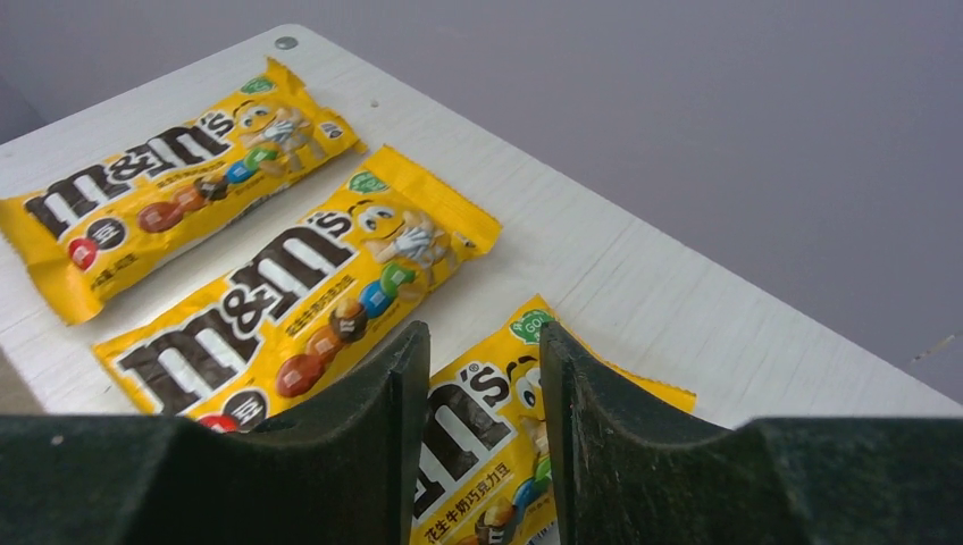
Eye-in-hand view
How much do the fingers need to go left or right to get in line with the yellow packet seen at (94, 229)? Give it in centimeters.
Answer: left 13.6 cm
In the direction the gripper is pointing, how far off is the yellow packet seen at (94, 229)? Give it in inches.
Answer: 1.5 in
